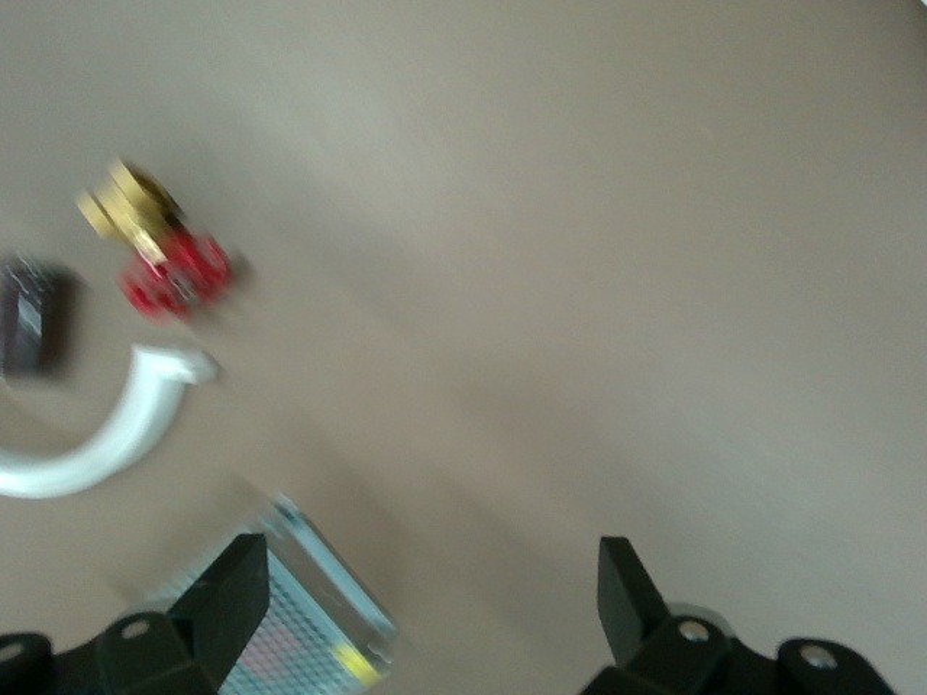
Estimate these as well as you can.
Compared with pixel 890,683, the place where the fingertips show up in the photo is higher.
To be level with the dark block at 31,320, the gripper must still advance 0.136 meters.
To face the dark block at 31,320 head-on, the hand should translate 0.221 meters left and 0.068 meters up.
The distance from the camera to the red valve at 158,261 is 0.268 meters.
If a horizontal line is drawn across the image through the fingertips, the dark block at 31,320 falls above it.
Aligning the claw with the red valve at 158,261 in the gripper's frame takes 0.139 meters left and 0.097 meters up.
